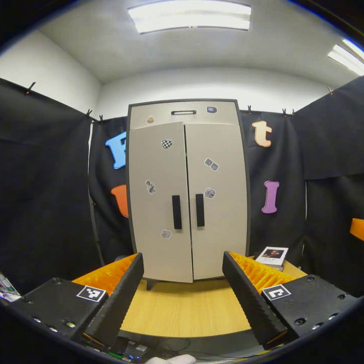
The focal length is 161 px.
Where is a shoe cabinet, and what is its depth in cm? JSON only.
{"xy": [187, 192], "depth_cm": 57.8}
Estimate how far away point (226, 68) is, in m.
1.68
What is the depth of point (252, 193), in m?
1.19
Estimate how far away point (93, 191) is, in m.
1.18
